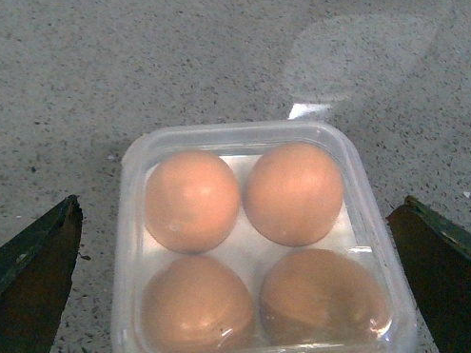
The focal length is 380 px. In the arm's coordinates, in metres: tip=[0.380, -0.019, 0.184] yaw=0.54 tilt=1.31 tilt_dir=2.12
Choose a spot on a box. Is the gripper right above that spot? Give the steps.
Box: at (230, 131)
Going straight down, the gripper lands at: (229, 273)
Gap right in the picture ~ 0.002 m
Gap up in the picture ~ 0.052 m
Picture right, in the arm's axes = (cos(yaw), sin(yaw)) = (cos(0.54), sin(0.54)) = (0.858, 0.514)
Picture up, in the arm's axes = (-sin(yaw), cos(yaw)) = (-0.514, 0.858)
Move = gap right * picture right + gap up * picture up = 0.002 * (0.858, 0.514) + 0.052 * (-0.514, 0.858) = (-0.025, 0.046) m
Goal = tip + move = (0.380, -0.019) + (-0.025, 0.046) = (0.355, 0.027) m
Distance to move = sqrt((-0.025)**2 + 0.046**2) = 0.052 m
Lined up (within 0.02 m)? 0.052 >= 0.02, so no
